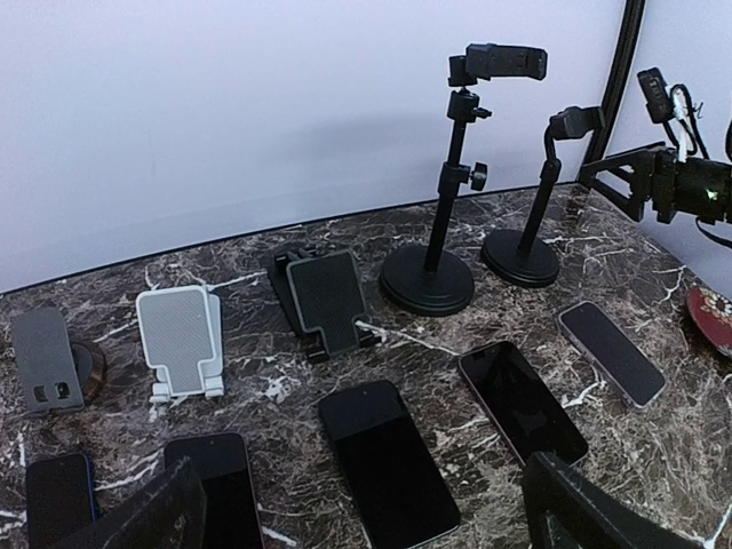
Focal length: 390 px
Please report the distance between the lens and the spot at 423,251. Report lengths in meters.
Roughly 0.484 metres

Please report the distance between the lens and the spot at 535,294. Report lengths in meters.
Roughly 0.457 metres

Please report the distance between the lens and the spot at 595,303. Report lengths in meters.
Roughly 0.450 metres

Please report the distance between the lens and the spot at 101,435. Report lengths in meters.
Roughly 0.279 metres

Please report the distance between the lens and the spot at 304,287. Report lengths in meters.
Roughly 0.358 metres

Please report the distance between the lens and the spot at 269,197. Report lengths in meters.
Roughly 0.528 metres

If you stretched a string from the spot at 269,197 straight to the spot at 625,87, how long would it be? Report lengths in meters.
Roughly 0.753 metres

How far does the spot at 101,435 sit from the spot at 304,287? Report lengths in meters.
Roughly 0.237 metres

